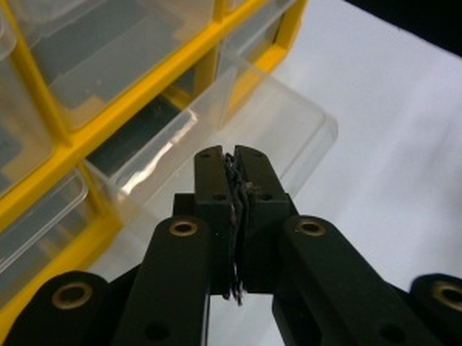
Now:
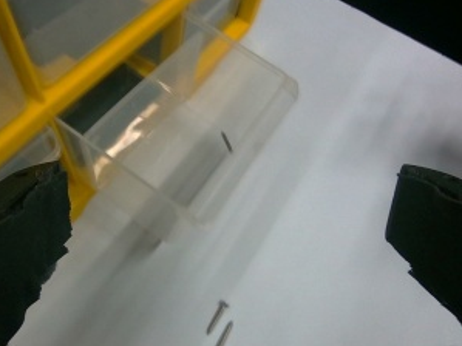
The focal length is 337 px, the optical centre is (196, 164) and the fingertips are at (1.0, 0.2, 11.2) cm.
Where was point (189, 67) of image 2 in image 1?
[222, 98]
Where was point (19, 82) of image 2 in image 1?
[46, 128]
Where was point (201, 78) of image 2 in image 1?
[235, 108]
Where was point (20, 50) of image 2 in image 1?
[45, 97]
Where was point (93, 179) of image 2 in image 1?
[120, 215]
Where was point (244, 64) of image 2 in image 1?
[280, 95]
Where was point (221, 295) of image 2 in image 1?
[249, 344]
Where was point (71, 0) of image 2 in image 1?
[99, 45]
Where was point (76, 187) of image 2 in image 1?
[104, 220]
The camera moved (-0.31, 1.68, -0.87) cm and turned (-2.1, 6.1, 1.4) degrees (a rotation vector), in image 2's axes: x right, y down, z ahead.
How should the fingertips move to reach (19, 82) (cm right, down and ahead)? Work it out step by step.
Same point in image 1: (46, 128)
Lens distortion: small
With the camera's turn undone = (46, 128) rotated by (2.1, -6.1, -1.4) degrees = (-1, 117)
Parallax in y = 117 - 82 = 35 px
Pixels from centre = 117 - 164 = -47 px
Depth = (focal length × move down - pixels from centre × move ahead) / parallax = (337 × 1.68 - (-47) × (-0.87)) / 35 = (566.16 - 40.89) / 35 = 525.27 / 35 = 15.0 cm
Right of the camera = (x - centre x) × depth / focal length = (19 - 196) × 15.0 / 337 = -7.9 cm
Down from the camera = (y - centre y) × depth / focal length = (82 - 164) × 15.0 / 337 = -3.6 cm
Offset = (right, down, depth) - fingertips = (-7.9, -3.6, 15.0) - (1.0, 0.2, 11.2) = (-8.9, -3.8, 3.8) cm
Would closing now pinch that exact spot? no
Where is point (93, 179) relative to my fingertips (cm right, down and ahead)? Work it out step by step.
Same point in image 1: (120, 215)
Lens distortion: small
With the camera's turn undone = (120, 215) rotated by (2.1, -6.1, -1.4) degrees = (83, 206)
Parallax in y = 206 - 179 = 27 px
Pixels from centre = 206 - 164 = 42 px
Depth = (focal length × move down - pixels from centre × move ahead) / parallax = (337 × 1.68 - 42 × (-0.87)) / 27 = (566.16 - (-36.54)) / 27 = 602.7 / 27 = 22.3 cm
Right of the camera = (x - centre x) × depth / focal length = (93 - 196) × 22.3 / 337 = -6.8 cm
Down from the camera = (y - centre y) × depth / focal length = (179 - 164) × 22.3 / 337 = 1.0 cm
Offset = (right, down, depth) - fingertips = (-6.8, 1.0, 22.3) - (1.0, 0.2, 11.2) = (-7.8, 0.8, 11.1) cm
Would closing now pinch that exact spot? no
